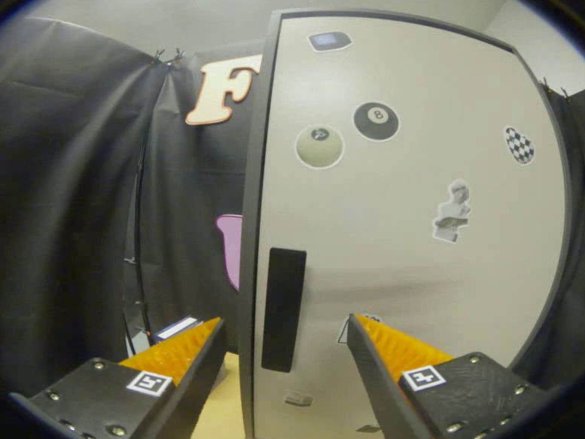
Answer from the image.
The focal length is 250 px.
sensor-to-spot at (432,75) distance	182 mm
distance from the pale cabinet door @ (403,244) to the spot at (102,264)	821 mm
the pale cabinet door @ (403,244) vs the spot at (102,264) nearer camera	the pale cabinet door @ (403,244)
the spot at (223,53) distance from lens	704 mm
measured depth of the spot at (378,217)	199 mm
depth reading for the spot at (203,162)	692 mm
